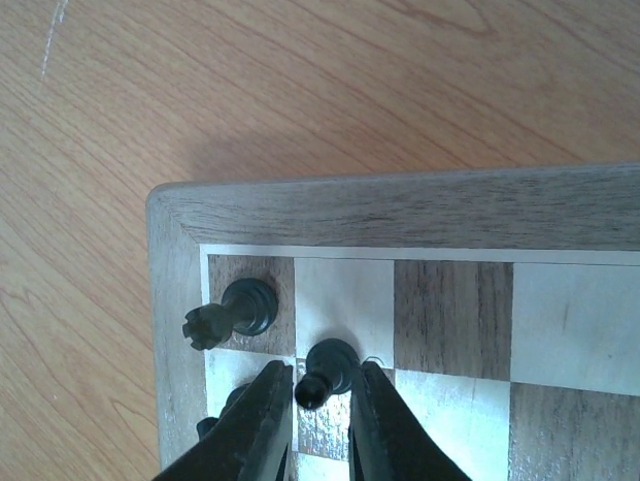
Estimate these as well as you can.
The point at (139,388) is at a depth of 17.6 centimetres.
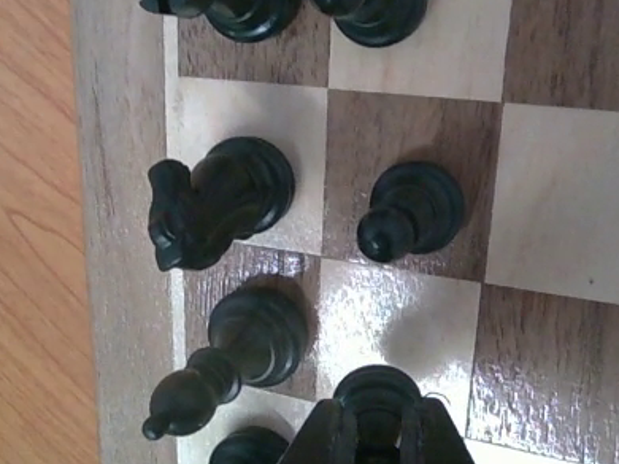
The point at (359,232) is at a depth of 8.7 centimetres.
